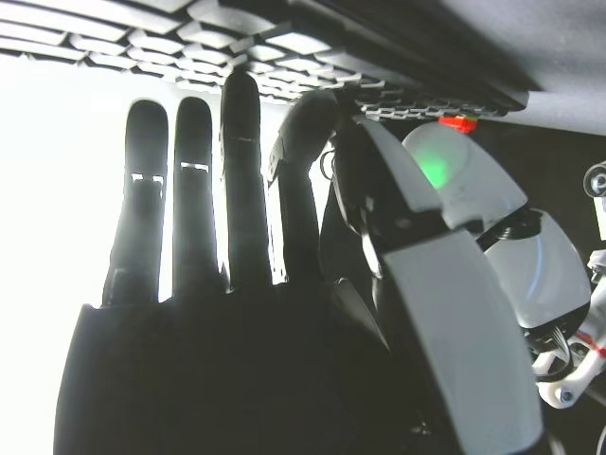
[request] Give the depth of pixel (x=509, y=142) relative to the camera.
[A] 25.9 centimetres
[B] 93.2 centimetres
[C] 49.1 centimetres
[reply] [C]
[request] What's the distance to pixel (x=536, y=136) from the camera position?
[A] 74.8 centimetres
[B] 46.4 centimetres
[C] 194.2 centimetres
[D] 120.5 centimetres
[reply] [B]
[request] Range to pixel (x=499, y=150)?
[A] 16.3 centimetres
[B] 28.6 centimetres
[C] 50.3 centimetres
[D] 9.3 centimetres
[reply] [C]
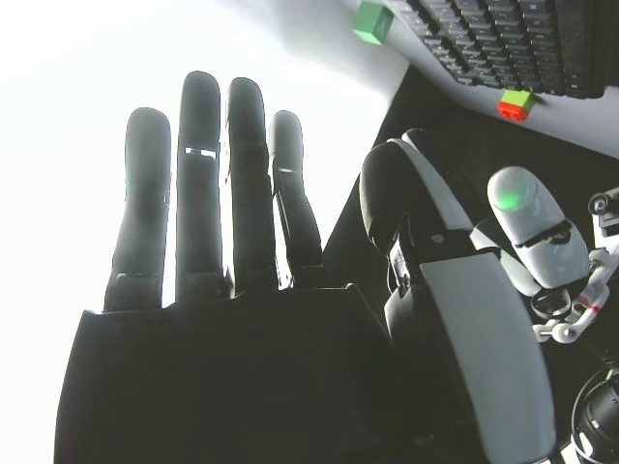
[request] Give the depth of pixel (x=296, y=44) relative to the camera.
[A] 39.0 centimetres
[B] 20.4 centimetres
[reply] [A]
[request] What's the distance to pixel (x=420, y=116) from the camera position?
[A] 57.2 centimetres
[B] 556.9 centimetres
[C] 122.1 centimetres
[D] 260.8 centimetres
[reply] [A]
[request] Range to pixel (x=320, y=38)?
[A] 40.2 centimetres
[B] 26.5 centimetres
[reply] [A]
